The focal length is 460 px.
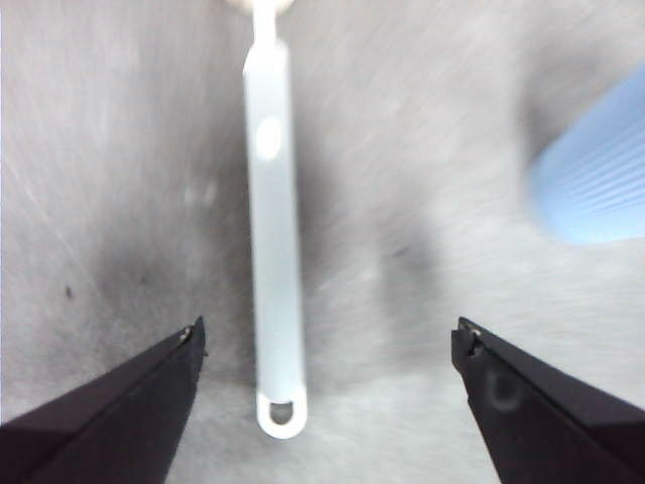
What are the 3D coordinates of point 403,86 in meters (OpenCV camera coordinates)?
(0.040, -0.086, 0.251)

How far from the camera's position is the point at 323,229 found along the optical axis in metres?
0.220

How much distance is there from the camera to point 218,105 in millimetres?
225

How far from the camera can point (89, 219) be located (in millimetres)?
198

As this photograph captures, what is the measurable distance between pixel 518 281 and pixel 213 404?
159mm

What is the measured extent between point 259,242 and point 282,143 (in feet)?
0.149

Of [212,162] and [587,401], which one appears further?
[212,162]

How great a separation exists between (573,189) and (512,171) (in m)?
0.041

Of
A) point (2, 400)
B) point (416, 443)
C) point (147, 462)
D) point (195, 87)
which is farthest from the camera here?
point (195, 87)

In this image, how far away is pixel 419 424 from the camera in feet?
0.678

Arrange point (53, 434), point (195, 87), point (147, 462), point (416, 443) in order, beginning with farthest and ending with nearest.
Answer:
point (195, 87)
point (416, 443)
point (147, 462)
point (53, 434)

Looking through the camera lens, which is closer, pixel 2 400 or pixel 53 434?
pixel 53 434

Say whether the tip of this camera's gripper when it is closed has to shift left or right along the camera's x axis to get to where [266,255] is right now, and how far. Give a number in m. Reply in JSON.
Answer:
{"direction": "left", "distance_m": 0.027}

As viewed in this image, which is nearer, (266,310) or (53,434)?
(53,434)

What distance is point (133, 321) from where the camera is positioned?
192mm

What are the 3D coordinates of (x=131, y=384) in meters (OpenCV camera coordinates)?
(-0.040, 0.029, 0.093)

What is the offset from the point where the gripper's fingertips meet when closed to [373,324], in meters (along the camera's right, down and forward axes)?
(0.020, 0.011, 0.081)

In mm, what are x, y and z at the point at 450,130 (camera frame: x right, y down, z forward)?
(66, -61, 251)

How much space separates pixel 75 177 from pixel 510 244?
0.695ft

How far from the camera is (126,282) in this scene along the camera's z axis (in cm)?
19.5

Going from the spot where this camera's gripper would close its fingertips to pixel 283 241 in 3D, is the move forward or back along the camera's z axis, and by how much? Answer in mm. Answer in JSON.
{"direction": "forward", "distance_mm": 63}

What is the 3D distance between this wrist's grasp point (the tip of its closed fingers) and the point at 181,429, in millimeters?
46

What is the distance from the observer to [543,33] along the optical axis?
282 millimetres

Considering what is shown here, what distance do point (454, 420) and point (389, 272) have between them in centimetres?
7.4

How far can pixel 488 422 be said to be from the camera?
112 millimetres

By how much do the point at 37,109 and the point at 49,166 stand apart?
2.8 centimetres

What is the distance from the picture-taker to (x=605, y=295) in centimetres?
24.6
